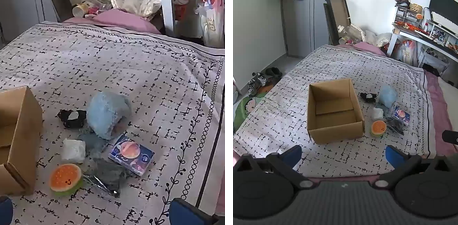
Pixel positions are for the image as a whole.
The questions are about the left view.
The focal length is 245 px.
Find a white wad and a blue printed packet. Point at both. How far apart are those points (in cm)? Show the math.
White wad: at (73, 150), depth ≈ 42.3 cm
Blue printed packet: at (132, 158), depth ≈ 42.0 cm
Offset across the image ≈ 10.3 cm
Depth offset = 42.3 − 42.0 = 0.3 cm
Straight-line distance = √(offset across the image² + depth offset²) = √(10.3² + 0.3²) = 10.3 cm
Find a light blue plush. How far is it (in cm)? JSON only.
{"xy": [107, 114], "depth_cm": 42.6}
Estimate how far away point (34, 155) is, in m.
0.440
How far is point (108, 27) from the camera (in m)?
0.801
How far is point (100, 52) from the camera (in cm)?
70.2
